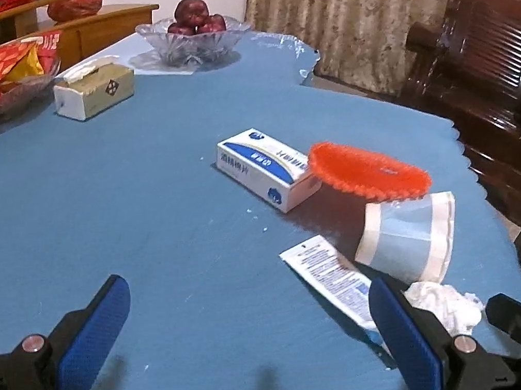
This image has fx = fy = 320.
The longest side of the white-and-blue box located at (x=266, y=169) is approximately 10.9 cm.
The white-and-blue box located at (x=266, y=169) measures 6.3 cm across.
